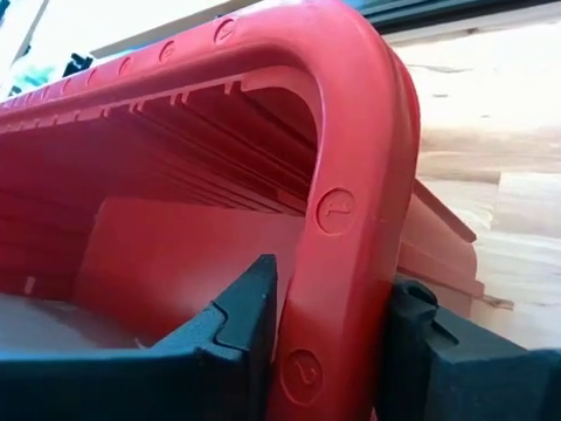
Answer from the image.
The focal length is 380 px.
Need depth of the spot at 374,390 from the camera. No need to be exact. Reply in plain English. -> Somewhere near 8 centimeters.
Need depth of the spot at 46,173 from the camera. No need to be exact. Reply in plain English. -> Somewhere near 31 centimeters.
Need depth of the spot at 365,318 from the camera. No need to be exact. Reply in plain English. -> Somewhere near 8 centimeters.
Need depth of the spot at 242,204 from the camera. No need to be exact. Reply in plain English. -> Somewhere near 24 centimeters.
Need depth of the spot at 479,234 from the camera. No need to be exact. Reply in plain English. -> Somewhere near 27 centimeters.
